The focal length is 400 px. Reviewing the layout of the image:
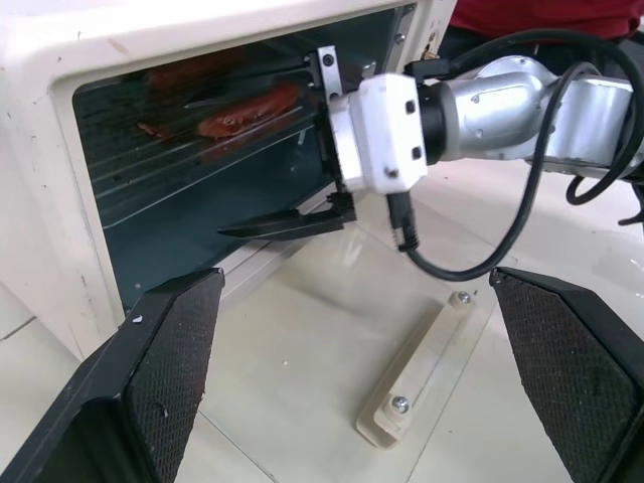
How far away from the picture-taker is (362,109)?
0.565ft

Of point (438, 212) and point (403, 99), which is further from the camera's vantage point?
point (438, 212)

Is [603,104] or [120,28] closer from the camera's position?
[120,28]

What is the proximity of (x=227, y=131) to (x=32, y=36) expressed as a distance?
0.181 m

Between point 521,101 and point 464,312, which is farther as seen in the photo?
point 464,312

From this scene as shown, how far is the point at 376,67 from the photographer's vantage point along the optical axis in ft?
0.975

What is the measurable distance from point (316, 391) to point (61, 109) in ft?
0.648

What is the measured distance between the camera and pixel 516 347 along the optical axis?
9.1cm

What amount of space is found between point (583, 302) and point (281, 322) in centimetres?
21.4

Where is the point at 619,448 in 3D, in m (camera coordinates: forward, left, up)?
(0.061, -0.046, -0.032)

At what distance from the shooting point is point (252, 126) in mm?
294

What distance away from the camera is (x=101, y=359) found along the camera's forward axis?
6.3 cm

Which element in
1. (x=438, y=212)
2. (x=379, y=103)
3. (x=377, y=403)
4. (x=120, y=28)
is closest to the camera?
(x=120, y=28)

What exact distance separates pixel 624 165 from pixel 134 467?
263 millimetres

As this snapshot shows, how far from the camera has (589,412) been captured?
6.6 centimetres

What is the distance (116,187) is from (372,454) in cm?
22.2

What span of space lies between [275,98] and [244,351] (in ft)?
0.621

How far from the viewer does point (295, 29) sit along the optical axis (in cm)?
17.1

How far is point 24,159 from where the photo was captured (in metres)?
0.116

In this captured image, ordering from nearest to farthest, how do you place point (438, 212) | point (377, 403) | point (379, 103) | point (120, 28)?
point (120, 28), point (379, 103), point (377, 403), point (438, 212)

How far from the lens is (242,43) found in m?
0.149

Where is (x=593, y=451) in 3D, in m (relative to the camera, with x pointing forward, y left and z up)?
(0.065, -0.045, -0.035)

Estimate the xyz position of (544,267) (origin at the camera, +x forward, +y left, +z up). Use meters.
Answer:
(0.366, -0.206, -0.023)
